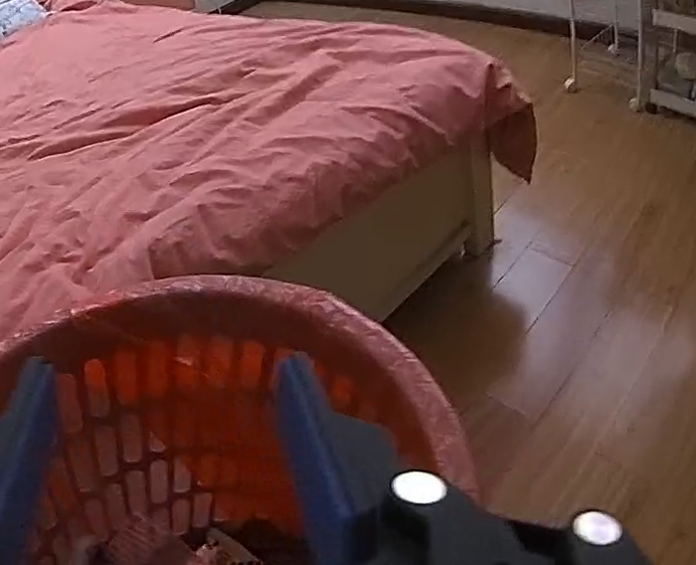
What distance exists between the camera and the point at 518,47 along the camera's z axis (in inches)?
85.76

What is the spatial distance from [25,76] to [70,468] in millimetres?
1566

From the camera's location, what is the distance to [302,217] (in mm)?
847

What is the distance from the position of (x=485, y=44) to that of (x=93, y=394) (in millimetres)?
2232

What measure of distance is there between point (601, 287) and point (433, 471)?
116.2cm

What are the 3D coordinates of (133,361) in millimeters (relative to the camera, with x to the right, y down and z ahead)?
(-121, 47, 338)

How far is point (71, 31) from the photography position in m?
1.744

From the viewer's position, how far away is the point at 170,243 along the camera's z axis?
0.764 meters

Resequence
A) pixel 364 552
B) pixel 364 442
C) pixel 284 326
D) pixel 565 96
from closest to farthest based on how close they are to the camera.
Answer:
pixel 364 552 < pixel 364 442 < pixel 284 326 < pixel 565 96

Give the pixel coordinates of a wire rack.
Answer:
[636,13]

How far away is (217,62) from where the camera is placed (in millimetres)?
1238

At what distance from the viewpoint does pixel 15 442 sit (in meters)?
0.093

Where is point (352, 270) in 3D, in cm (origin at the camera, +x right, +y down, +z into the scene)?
(0.8, -1.9, 105.8)

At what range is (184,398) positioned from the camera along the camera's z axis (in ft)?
1.180

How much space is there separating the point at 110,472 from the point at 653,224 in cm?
136.5

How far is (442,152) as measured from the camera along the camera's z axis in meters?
1.032

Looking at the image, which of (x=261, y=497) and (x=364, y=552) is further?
(x=261, y=497)

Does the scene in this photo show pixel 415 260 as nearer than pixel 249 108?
No
